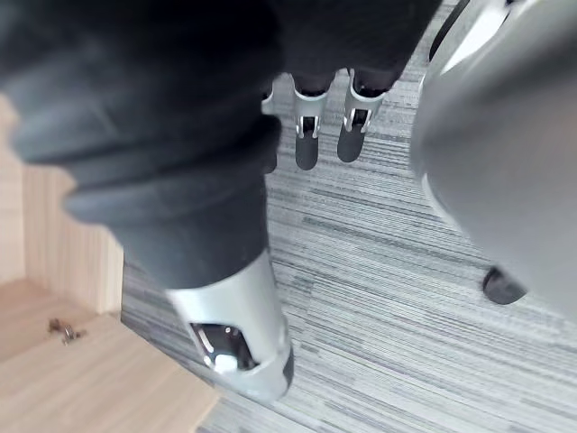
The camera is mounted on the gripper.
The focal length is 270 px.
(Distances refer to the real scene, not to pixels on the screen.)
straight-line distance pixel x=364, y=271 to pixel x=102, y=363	69.2 centimeters
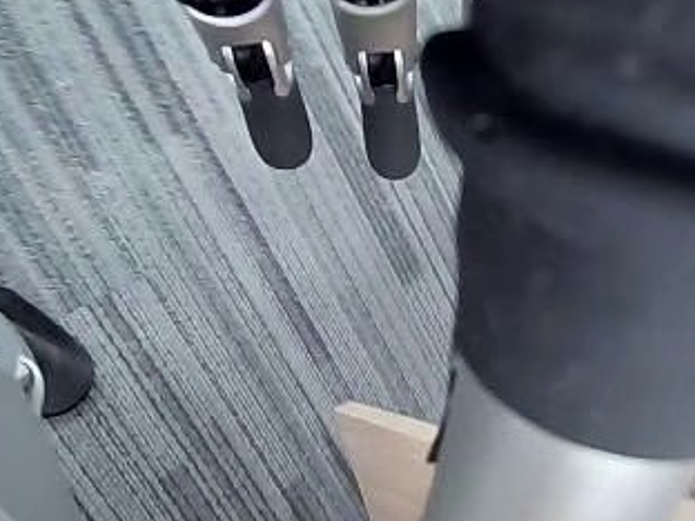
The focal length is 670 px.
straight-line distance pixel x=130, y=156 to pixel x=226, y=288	13.0 centimeters
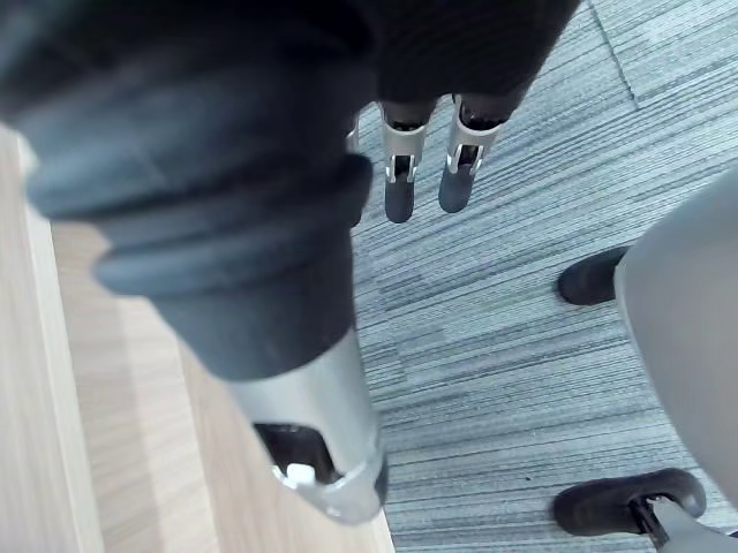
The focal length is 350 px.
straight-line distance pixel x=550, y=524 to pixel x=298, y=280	66.8 centimeters
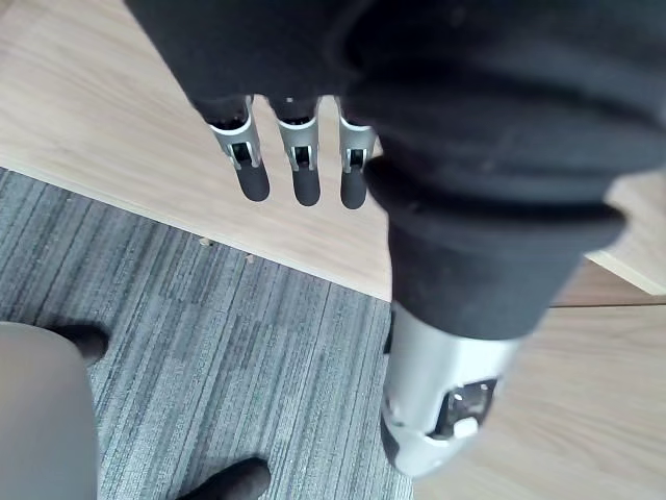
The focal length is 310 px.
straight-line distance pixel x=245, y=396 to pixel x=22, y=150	49.0 centimeters
